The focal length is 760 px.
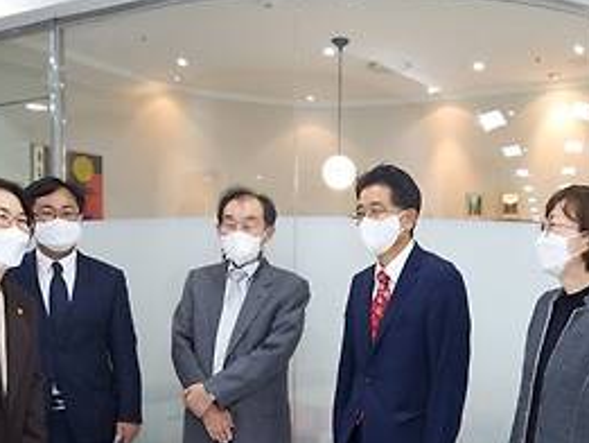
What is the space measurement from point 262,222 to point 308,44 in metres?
0.93

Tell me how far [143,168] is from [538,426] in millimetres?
2423

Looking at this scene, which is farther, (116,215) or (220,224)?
(116,215)

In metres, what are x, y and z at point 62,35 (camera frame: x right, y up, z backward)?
(-1.16, 0.92, -4.13)

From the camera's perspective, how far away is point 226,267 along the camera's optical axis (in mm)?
3109

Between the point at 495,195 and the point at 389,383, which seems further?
the point at 495,195

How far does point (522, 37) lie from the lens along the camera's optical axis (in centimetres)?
353

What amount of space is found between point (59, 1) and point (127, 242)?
117 centimetres

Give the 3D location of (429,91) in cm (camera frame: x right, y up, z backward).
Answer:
(63, 58, -353)

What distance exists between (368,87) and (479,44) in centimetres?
55

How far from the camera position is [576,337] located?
1979mm

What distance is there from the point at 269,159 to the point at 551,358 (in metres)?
1.85

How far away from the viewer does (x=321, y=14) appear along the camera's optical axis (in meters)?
3.52

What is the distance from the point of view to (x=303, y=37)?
3.54 meters

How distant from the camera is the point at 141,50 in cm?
385

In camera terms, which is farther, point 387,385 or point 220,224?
point 220,224

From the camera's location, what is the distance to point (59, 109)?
405 centimetres

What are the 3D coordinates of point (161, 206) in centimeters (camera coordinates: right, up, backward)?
(-63, 6, -379)

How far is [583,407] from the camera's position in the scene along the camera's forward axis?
6.28ft

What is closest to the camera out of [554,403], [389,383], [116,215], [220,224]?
[554,403]

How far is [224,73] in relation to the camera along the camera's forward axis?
3661 mm

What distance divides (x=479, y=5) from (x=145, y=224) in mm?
1873

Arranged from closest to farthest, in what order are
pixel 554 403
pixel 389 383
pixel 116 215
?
pixel 554 403
pixel 389 383
pixel 116 215
